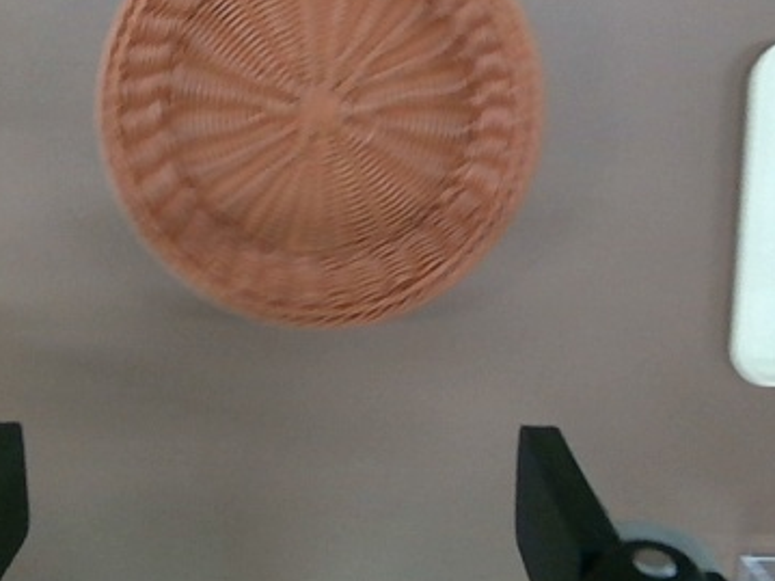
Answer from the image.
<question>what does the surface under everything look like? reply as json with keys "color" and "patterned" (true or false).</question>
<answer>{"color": "grayish beige", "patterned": false}</answer>
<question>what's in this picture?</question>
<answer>a round woven basket sits on a plain grayish surface, with part of a white object at the right edge and dark gripper fingers at the bottom.</answer>
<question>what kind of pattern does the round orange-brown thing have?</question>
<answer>it has a woven pattern with spokes fanning out from the center.</answer>
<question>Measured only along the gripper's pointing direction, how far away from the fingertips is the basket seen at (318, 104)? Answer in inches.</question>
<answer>About 17.4 inches.</answer>
